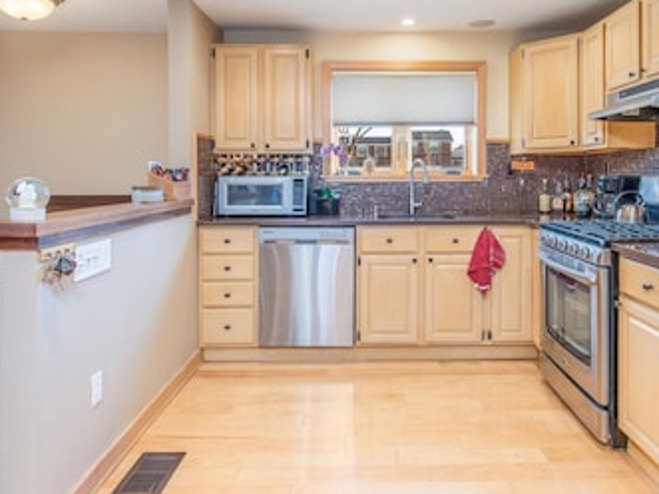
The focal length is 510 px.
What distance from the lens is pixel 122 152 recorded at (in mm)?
4441

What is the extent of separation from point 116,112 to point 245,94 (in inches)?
49.8

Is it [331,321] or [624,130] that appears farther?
[331,321]

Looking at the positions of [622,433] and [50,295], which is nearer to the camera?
[50,295]

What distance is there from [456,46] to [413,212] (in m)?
1.40

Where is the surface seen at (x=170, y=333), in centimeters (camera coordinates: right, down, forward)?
(-93, 49, 324)

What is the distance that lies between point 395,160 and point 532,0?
1.57 m

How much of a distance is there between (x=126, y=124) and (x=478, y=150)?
2945 mm

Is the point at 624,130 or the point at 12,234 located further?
the point at 624,130

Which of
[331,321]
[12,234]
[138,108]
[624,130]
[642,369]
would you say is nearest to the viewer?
[12,234]

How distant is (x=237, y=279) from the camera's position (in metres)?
3.70

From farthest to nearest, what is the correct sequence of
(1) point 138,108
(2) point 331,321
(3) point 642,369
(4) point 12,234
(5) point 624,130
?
1. (1) point 138,108
2. (2) point 331,321
3. (5) point 624,130
4. (3) point 642,369
5. (4) point 12,234

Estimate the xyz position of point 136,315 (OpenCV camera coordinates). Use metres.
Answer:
(-0.95, 0.32, 2.74)

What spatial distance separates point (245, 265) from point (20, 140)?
7.84 ft

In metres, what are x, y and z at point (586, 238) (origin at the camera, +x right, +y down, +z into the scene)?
(1.28, -0.05, 2.46)

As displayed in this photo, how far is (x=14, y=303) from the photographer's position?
182 cm

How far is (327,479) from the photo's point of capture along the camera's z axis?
7.63 feet

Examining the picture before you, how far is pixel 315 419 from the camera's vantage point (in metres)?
2.89

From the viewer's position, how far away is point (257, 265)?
12.0 feet

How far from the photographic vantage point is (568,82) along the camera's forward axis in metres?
3.39

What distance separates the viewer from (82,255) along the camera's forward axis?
212cm

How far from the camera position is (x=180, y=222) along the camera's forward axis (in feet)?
11.0

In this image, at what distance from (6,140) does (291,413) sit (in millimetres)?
3434
